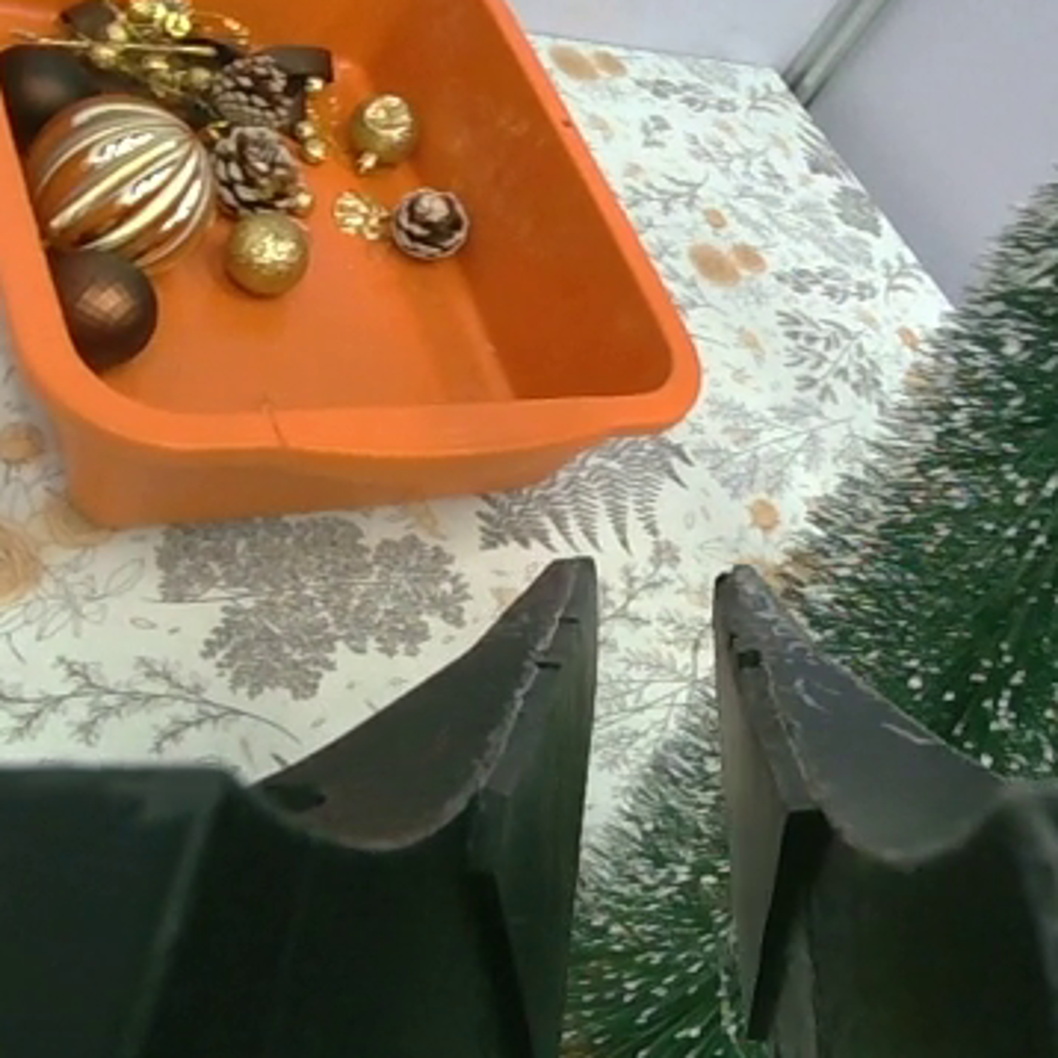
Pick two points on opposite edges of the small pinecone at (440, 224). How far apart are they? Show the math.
Physical size ~ 4.0 cm
Edge pixels: (391, 224), (468, 224)
Size in the image = 468 - 391 = 77 px
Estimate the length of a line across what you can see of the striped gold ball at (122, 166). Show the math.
Physical size ~ 6.5 cm
Edge pixels: (105, 248), (138, 98)
Size in the image = sqrt((138 - 105)**2 + (248 - 98)**2) = 154 px
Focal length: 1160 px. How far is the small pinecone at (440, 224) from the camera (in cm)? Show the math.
Depth = focal length * physical size / size in the image = 1160 * 4.0 / 77 = 60.3 cm
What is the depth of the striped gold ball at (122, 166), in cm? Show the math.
Depth = focal length * physical size / size in the image = 1160 * 6.5 / 154 = 49.0 cm
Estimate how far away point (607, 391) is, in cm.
55.1
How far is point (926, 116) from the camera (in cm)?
98.0
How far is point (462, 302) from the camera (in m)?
0.62
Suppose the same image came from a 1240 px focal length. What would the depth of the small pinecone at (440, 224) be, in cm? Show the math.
Depth = focal length * physical size / size in the image = 1240 * 4.0 / 77 = 64.4 cm
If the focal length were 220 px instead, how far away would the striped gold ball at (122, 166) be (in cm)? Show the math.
Depth = focal length * physical size / size in the image = 220 * 6.5 / 154 = 9.3 cm
